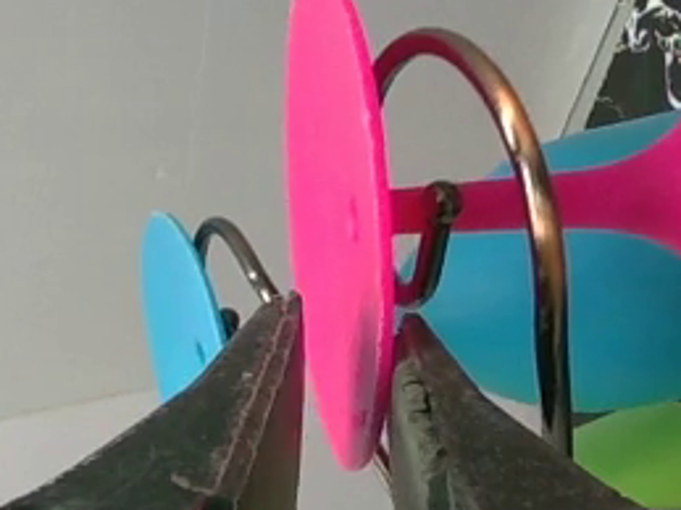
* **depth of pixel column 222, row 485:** 3.4 inches
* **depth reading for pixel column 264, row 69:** 21.8 inches
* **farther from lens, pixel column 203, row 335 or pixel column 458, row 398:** pixel column 203, row 335
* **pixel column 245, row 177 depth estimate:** 23.7 inches
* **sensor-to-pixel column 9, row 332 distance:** 24.1 inches
